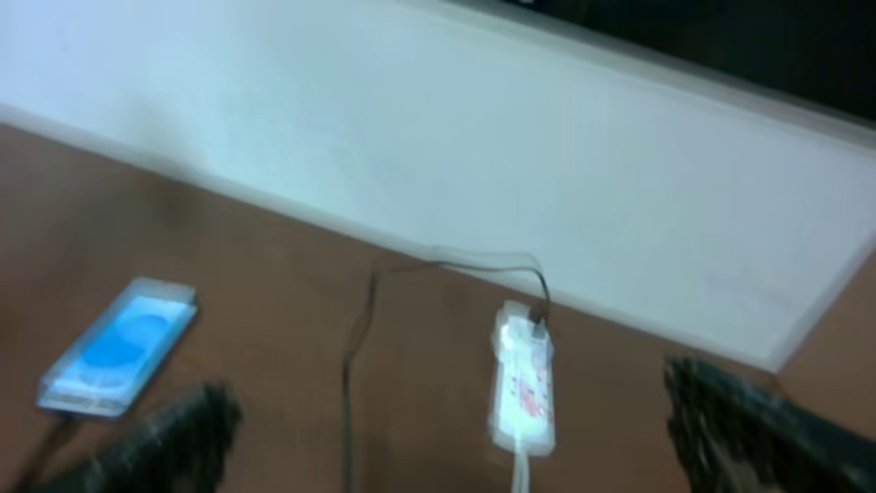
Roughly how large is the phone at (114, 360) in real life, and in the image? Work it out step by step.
Real span ≈ 17.4 cm
Opposite edges: (68, 410), (185, 286)
Span in pixels = sqrt((185 - 68)^2 + (410 - 286)^2) = 170 px
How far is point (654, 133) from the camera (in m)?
0.60
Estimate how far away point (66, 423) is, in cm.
37.5
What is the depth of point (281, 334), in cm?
51.8
